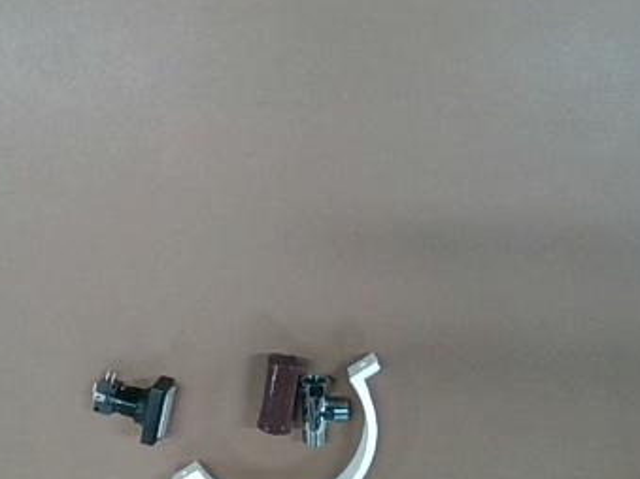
Question: What is the distance between the camera and point column 450, row 298, in centimeters? Leave out the unit.
Answer: 61.2

Question: Checking: how far is point column 316, row 21 from my camera right now, in centimeters? Leave out the unit.
Answer: 56.6

Question: Calculate the distance from point column 376, row 151 to point column 223, row 100. Give it in centimeters. Leave out the unit.
Answer: 12.5

